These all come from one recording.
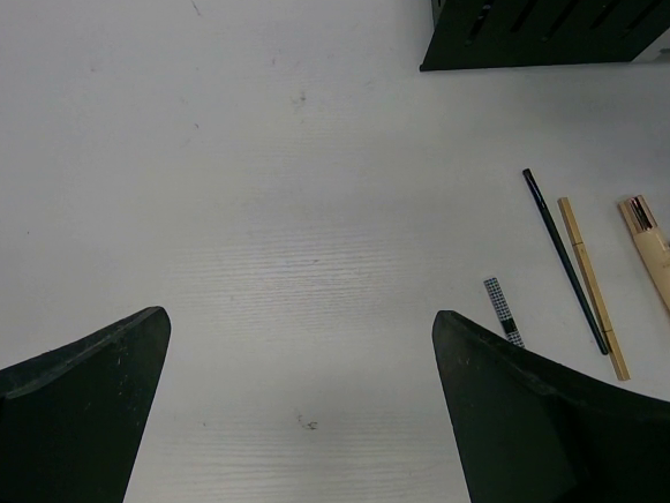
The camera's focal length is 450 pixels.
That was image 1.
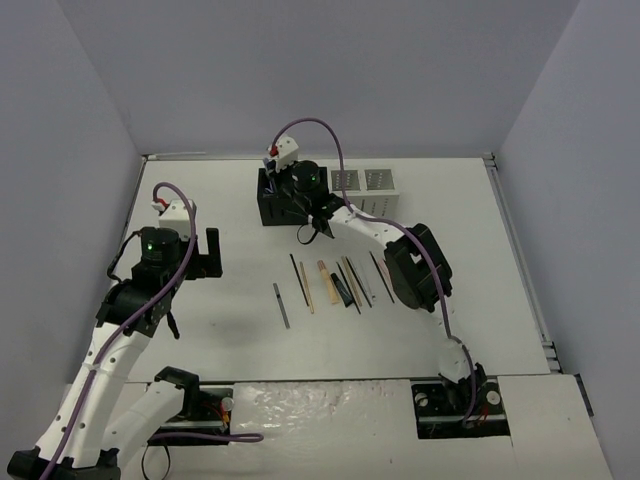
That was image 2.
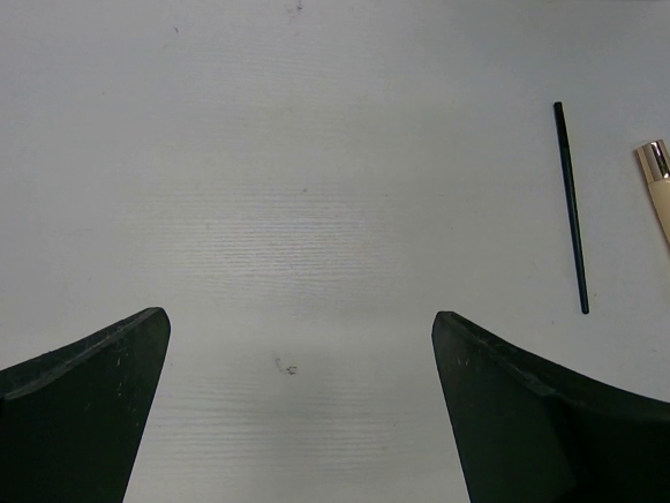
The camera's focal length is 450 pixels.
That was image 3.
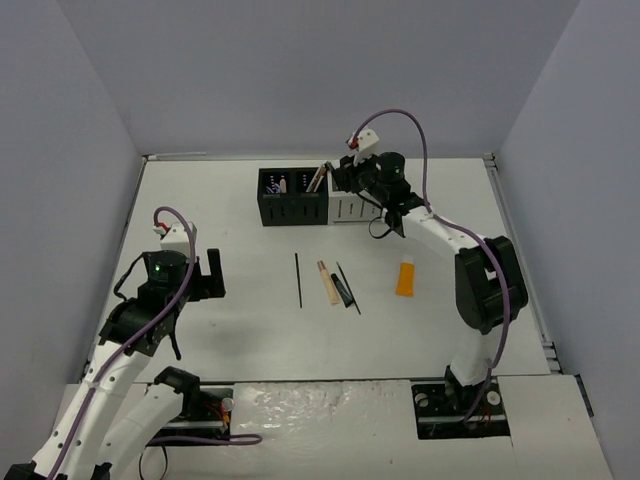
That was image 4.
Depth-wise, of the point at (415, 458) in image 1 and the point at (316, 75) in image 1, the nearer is the point at (415, 458) in image 1.
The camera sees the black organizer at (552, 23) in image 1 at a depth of 0.35 metres.
